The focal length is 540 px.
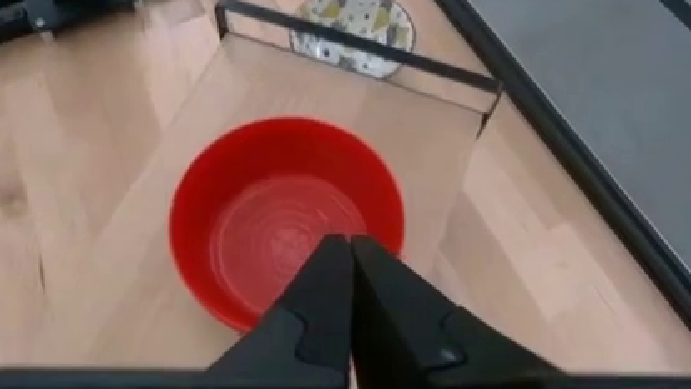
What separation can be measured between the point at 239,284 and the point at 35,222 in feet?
0.966

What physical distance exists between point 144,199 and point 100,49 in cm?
31.8

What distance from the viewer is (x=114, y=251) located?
0.336 meters

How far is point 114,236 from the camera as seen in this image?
0.340m

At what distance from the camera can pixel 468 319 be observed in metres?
0.074

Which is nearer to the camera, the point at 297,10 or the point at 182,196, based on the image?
the point at 182,196

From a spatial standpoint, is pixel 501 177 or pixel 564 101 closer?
pixel 501 177

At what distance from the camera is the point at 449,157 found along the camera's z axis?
1.225ft

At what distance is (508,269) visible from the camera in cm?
48.6

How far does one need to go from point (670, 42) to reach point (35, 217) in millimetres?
1839

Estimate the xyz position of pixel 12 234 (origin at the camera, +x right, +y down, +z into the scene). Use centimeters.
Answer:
(-31.1, 3.8, 48.2)

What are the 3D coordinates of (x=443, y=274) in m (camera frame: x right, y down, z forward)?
(0.083, 0.069, 0.482)

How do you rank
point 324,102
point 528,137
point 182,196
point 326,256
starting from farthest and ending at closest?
1. point 528,137
2. point 324,102
3. point 182,196
4. point 326,256

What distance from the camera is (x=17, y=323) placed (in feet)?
1.461

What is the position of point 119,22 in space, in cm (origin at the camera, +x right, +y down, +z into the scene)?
(-26.1, -19.9, 60.2)

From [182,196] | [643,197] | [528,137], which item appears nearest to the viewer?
[182,196]

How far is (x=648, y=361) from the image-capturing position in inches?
17.97

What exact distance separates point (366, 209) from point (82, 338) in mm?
186

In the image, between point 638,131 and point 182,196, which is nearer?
point 182,196

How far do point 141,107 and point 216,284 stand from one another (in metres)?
0.321

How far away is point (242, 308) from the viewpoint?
0.973 ft

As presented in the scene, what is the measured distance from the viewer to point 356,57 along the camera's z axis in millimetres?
381

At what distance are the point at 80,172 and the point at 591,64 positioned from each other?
157.0 cm
